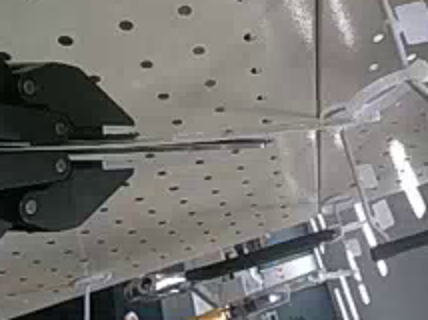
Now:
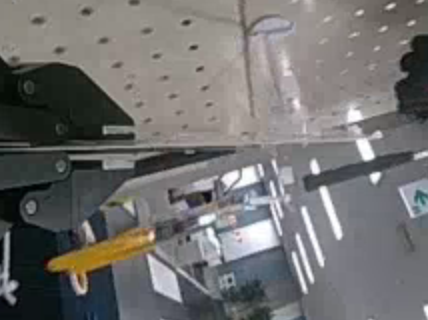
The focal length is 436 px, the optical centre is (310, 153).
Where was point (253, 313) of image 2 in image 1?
out of view
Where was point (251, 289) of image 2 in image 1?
out of view
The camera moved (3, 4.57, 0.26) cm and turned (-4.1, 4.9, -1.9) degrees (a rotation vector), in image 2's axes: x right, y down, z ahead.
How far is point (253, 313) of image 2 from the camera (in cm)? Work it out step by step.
Match in image 1: out of view, so can't triangulate
Depth ~ 640.1 cm
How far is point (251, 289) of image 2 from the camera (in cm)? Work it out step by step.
Match in image 1: out of view, so can't triangulate
Depth ~ 649.9 cm
